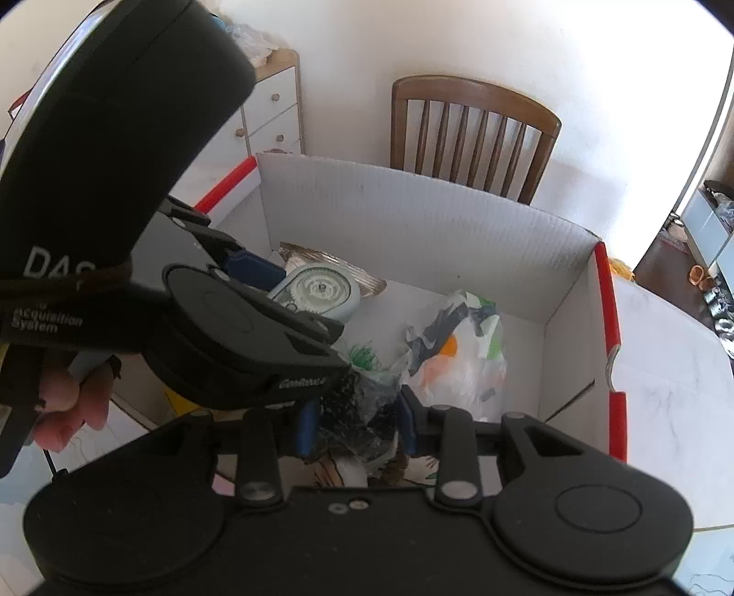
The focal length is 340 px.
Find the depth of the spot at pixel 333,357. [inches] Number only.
5.1
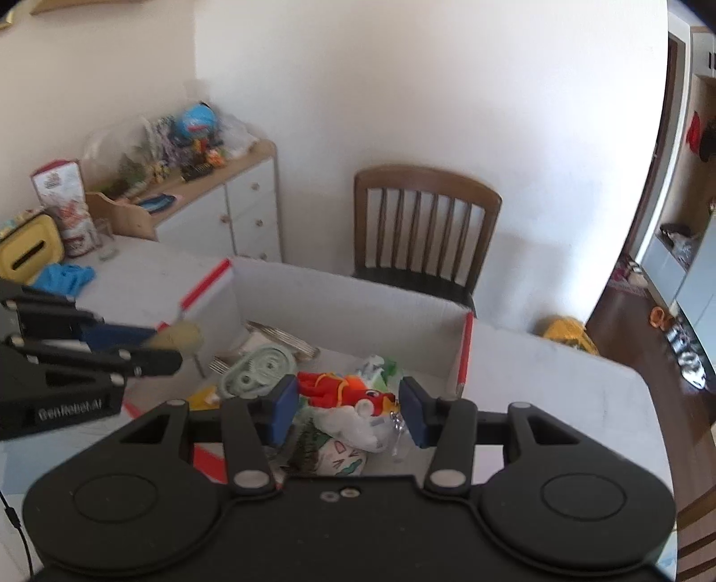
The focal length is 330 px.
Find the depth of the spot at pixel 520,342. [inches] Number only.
16.9
